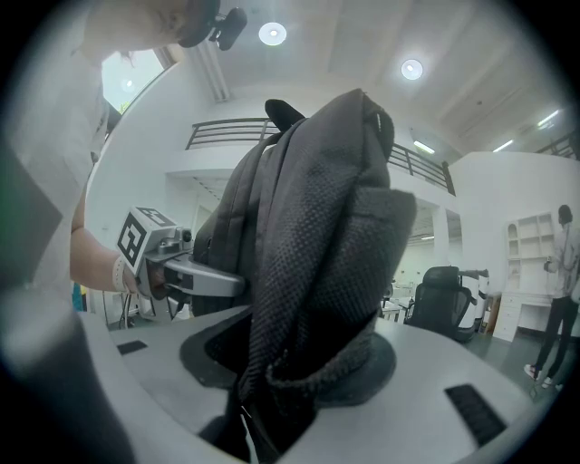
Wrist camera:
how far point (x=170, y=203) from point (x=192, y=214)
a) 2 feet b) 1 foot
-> a
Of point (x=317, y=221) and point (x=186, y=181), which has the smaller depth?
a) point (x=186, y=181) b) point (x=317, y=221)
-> b
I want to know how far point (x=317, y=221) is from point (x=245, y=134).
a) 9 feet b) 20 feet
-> a
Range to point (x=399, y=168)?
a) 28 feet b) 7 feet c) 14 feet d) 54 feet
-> b
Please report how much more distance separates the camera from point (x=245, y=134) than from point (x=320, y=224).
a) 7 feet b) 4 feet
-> a
